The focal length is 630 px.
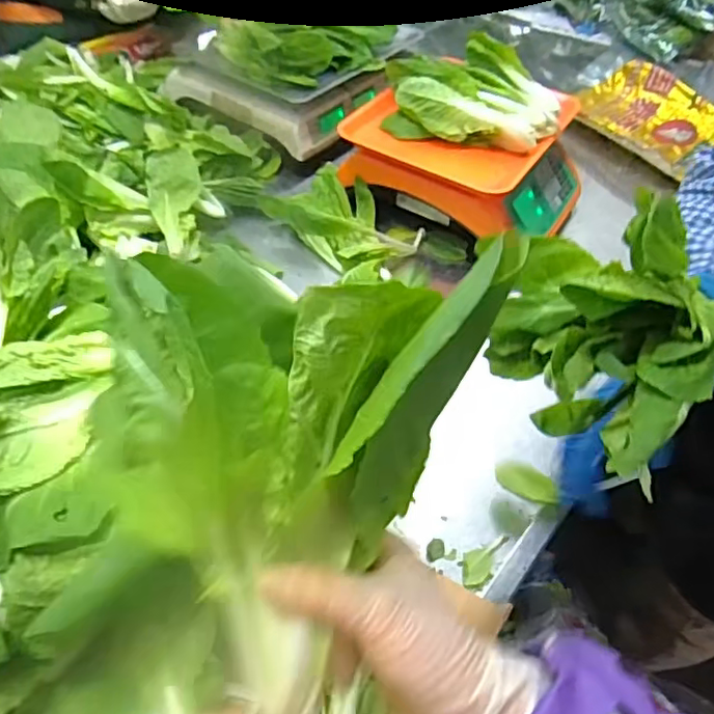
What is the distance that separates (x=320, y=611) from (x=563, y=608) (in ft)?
2.725

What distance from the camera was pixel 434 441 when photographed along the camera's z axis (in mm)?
1025

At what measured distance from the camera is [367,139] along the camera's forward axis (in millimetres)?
774

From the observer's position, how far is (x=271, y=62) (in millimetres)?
838

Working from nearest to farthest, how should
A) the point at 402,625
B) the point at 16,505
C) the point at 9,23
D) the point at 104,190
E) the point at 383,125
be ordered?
the point at 402,625, the point at 16,505, the point at 104,190, the point at 383,125, the point at 9,23

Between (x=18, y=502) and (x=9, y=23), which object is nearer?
(x=18, y=502)

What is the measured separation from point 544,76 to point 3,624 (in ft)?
4.634

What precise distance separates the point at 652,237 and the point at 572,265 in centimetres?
10.5

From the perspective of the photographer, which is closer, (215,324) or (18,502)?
(215,324)

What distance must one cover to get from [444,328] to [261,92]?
72.5 centimetres

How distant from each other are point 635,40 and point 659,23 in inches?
1.91

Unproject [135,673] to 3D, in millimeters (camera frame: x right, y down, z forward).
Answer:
(-158, 225, 451)

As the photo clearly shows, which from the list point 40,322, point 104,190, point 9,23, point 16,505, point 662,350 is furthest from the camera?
point 9,23

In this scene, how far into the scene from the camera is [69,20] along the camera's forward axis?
1.035m

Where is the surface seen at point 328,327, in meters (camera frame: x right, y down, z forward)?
(-0.011, -0.011, 0.244)

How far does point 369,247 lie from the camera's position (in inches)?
29.20

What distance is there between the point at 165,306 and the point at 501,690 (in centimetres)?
21.5

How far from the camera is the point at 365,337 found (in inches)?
10.03

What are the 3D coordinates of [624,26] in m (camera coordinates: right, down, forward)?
(0.521, -0.644, 1.233)

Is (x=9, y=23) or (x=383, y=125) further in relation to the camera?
(x=9, y=23)

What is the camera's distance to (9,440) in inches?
18.00

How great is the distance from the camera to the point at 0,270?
619mm

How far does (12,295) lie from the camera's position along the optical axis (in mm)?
609
